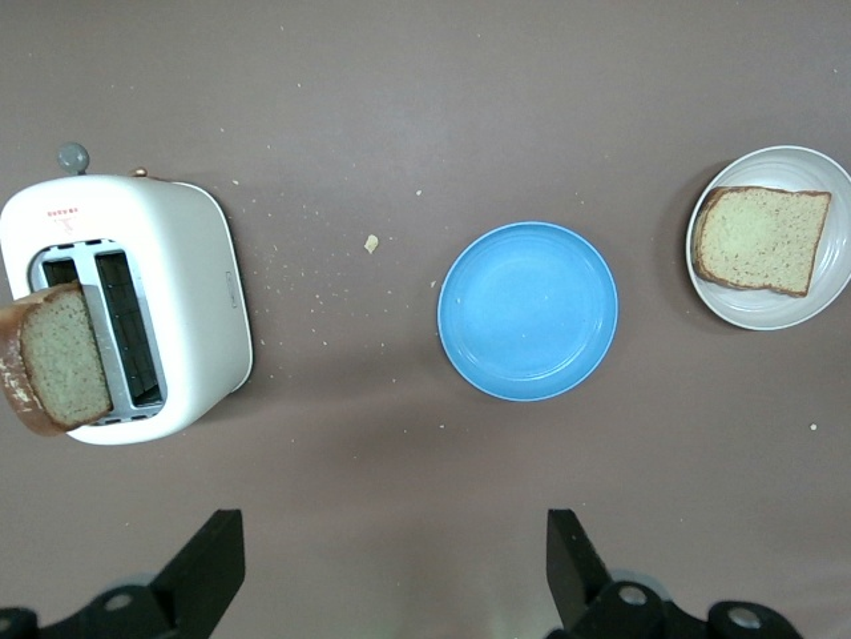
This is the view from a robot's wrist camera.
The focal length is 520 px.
Input: If the photo were rotated 360 degrees, which side would the toaster at x=146, y=245 end up on, right or left?
Output: left
Input: If horizontal pixel positions are counted from the image's left edge, is the toaster at x=146, y=245's value larger or smaller than the gripper's?
Output: smaller
